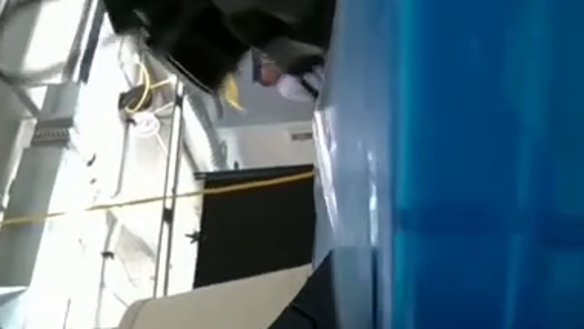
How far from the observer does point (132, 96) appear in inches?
158.80

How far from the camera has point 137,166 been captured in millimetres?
3809

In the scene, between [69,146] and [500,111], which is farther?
[69,146]

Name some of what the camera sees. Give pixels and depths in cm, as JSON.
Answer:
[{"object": "case", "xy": [514, 152], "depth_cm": 4.7}]

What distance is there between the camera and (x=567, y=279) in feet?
0.16

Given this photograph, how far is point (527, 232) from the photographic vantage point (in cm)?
4.8

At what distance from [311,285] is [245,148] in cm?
421.3

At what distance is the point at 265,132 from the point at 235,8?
4041 mm

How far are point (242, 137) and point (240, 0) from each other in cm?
405.3

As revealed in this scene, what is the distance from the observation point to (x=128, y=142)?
3.85 m

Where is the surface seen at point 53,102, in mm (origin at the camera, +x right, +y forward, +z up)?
(-1620, 3454, 422)

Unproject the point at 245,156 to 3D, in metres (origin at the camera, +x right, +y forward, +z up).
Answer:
(-0.393, 4.253, 0.070)

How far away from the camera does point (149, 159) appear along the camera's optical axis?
3.86 m

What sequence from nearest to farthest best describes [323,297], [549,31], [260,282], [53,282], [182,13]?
1. [549,31]
2. [323,297]
3. [182,13]
4. [260,282]
5. [53,282]

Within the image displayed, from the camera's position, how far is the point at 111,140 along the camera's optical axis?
3762mm

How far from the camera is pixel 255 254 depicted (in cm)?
205.8

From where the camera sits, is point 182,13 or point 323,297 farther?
point 182,13

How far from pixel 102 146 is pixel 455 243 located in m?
3.87
